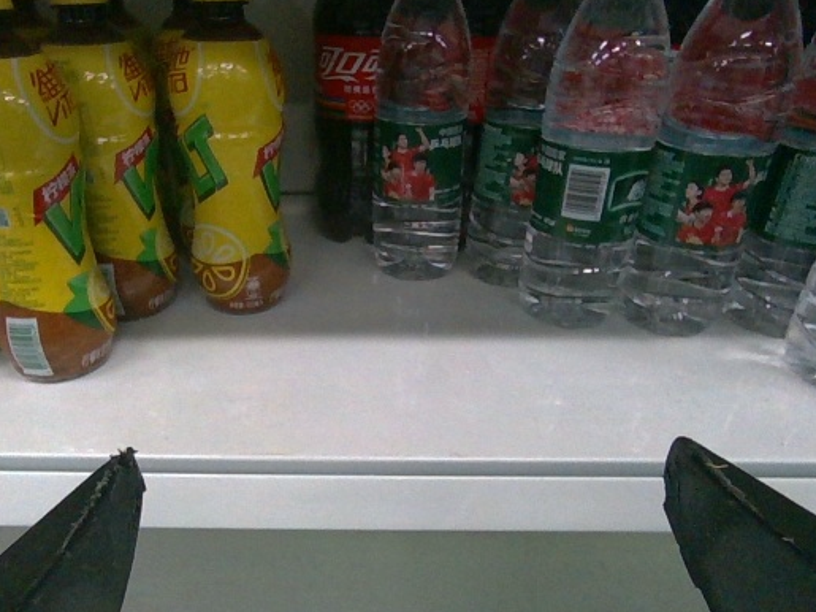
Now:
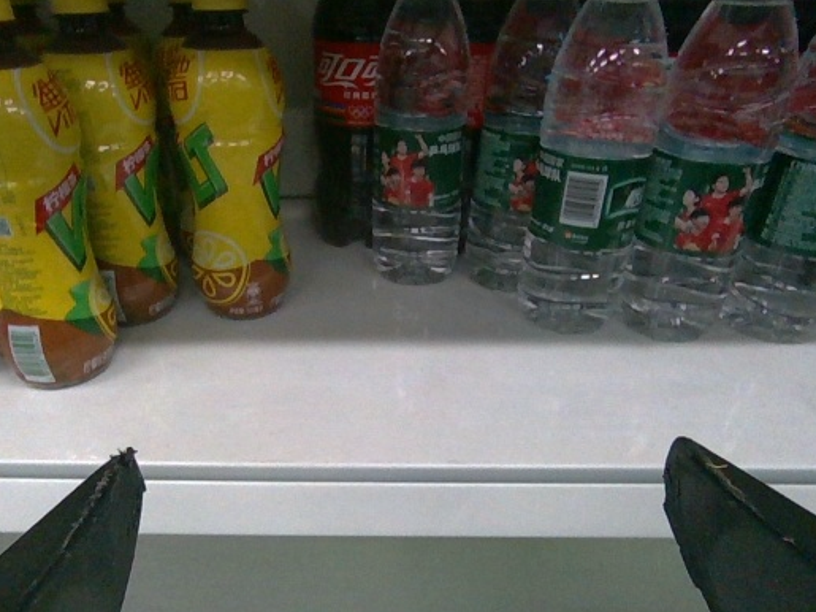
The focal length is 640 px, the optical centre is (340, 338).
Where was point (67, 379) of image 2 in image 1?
[65, 373]
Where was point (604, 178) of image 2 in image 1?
[606, 171]
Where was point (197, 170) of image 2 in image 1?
[196, 163]
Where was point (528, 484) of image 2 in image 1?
[530, 477]
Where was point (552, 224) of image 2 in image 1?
[553, 217]
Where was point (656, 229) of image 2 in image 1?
[659, 222]
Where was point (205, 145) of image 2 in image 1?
[204, 137]
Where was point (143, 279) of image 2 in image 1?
[142, 273]
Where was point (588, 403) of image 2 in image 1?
[590, 397]
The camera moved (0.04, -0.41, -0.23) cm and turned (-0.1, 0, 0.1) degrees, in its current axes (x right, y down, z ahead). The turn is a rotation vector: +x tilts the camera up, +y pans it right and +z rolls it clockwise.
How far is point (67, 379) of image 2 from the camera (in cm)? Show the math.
Match in image 1: (65, 373)
Lens distortion: small
Corrected for the turn = (65, 373) rotated by (0.1, 0, -0.1) degrees = (65, 372)
Parallax in y = 372 - 379 = -7 px, too small to triangulate
Depth by eye ≈ 35.8 cm
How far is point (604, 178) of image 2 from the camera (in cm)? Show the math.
Match in image 1: (606, 171)
Lens distortion: small
Corrected for the turn = (606, 171) rotated by (0.1, 0, -0.1) degrees = (606, 169)
Parallax in y = 169 - 178 = -9 px, too small to triangulate
Depth by eye ≈ 36.1 cm
